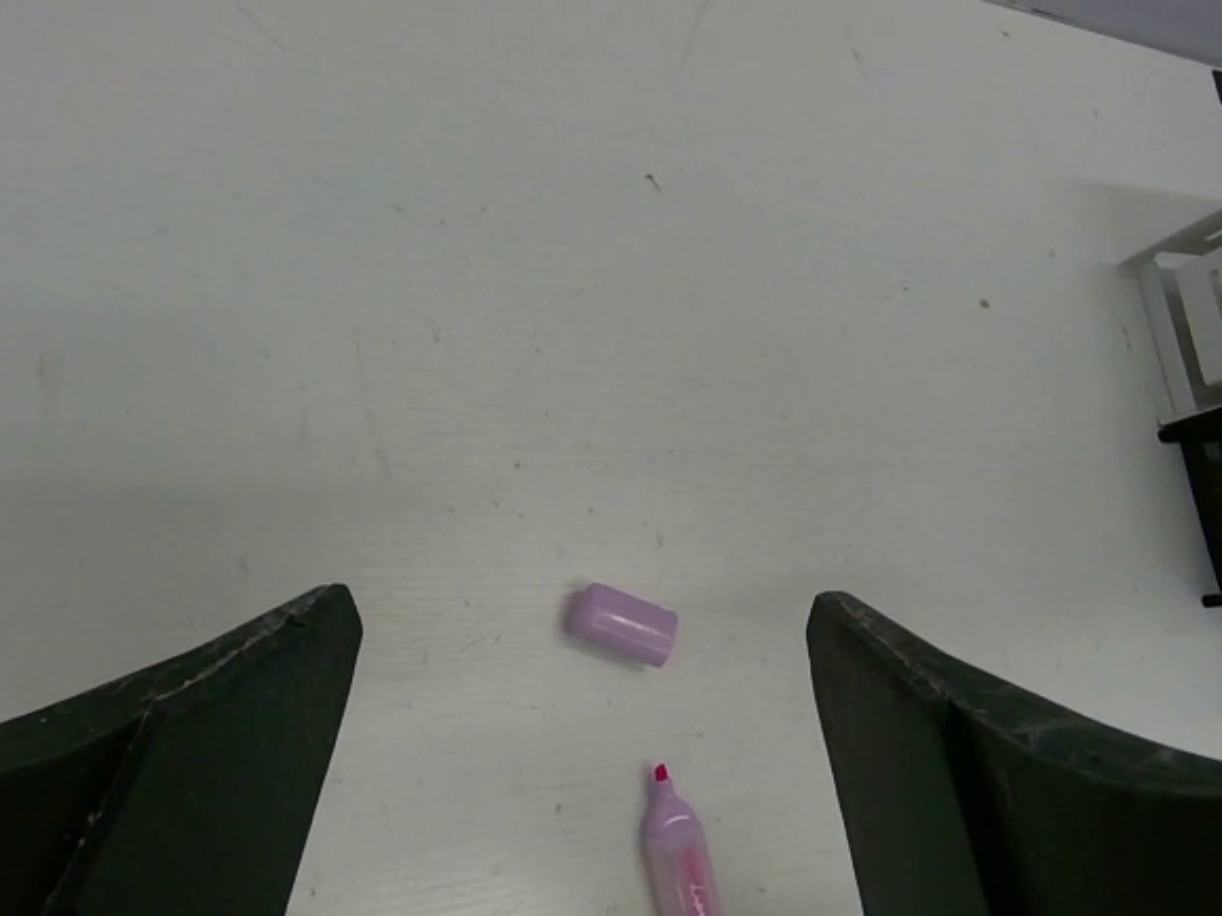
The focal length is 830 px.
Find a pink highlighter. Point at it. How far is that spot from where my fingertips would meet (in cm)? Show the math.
Where the fingertips would meet: pixel (579, 608), depth ≈ 14.9 cm
Pink highlighter: pixel (674, 834), depth ≈ 32.2 cm
Ahead = object depth - fingertip depth = 32.2 - 14.9 = 17.3 cm
Right of the fingertips ≈ 3.1 cm
Down from the fingertips ≈ 10.8 cm
Straight-line distance = sqrt(ahead^2 + right^2 + down^2) = sqrt(17.3^2 + 3.1^2 + 10.8^2) = 20.6 cm
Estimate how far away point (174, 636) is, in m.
0.286
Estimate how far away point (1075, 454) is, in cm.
46.4
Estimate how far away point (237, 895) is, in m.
0.105
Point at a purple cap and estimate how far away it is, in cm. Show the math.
Location: (608, 617)
Opposite edges: (573, 604), (671, 642)
Apparent size = sqrt((671 - 573)^2 + (642 - 604)^2) = 105 px
Actual size ≈ 4.2 cm
Distance from the camera = focal length * actual size / apparent size = 830 * 4.2 / 105 = 33.2 cm
